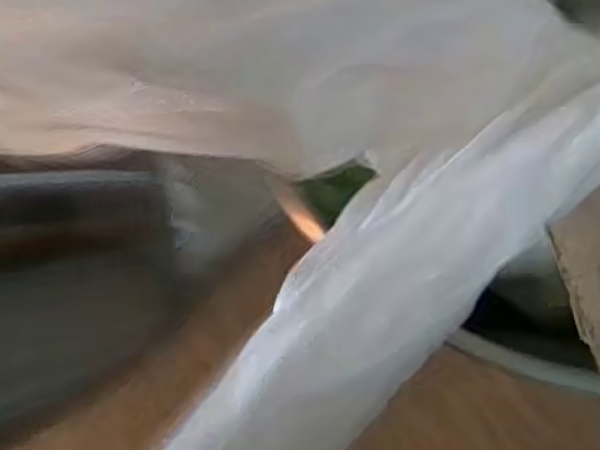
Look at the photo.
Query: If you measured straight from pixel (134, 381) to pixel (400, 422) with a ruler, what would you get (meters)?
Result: 0.159 m
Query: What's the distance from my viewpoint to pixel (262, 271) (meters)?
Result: 0.517 m
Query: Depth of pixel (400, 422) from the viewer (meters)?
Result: 0.512 m
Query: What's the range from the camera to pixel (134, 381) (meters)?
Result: 0.523 m
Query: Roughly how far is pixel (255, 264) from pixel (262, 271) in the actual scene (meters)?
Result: 0.005 m
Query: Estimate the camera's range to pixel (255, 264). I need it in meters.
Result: 0.517 m
